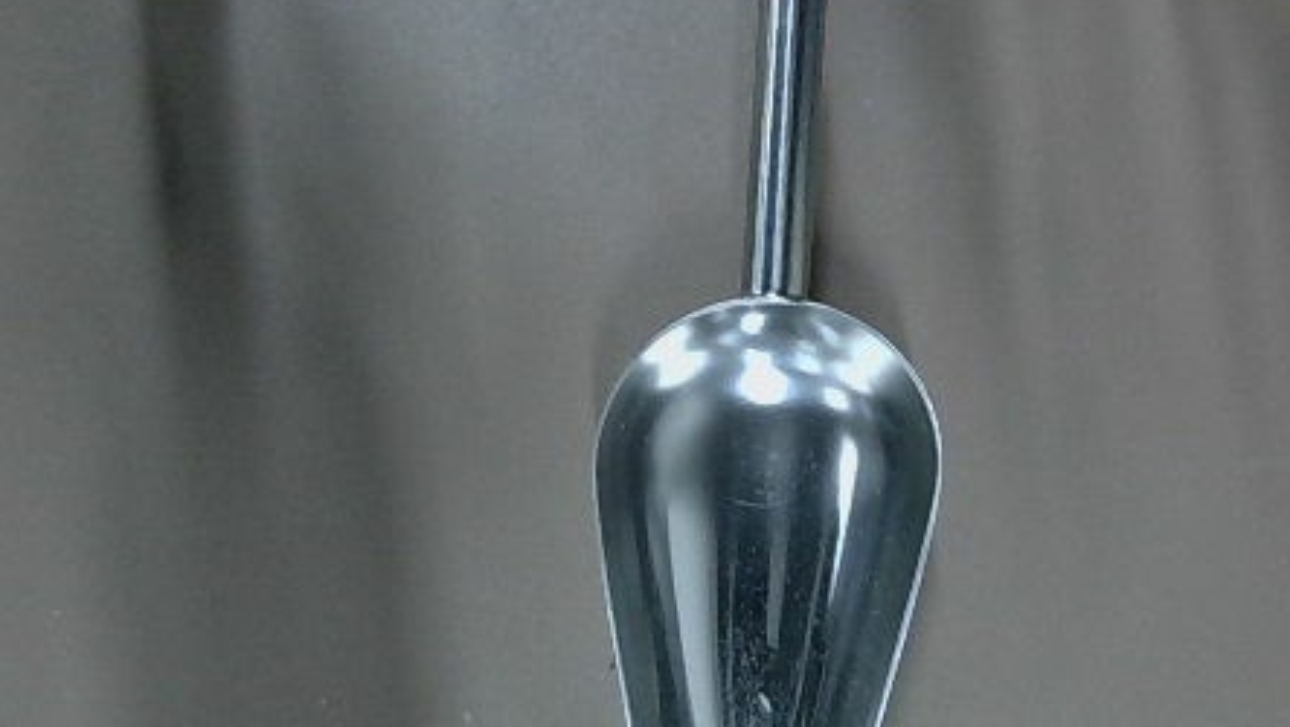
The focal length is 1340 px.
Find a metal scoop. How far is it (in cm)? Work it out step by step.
Pixel: (771, 440)
Edge pixels: (634, 363), (905, 363)
Size in pixels = 905 − 634 = 271 px
Physical size ≈ 7.4 cm
Depth = focal length × physical size ÷ size in pixels = 1340 × 7.4 ÷ 271 = 36.6 cm
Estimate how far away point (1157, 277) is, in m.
0.419
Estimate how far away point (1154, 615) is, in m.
0.417
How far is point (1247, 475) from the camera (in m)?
0.419
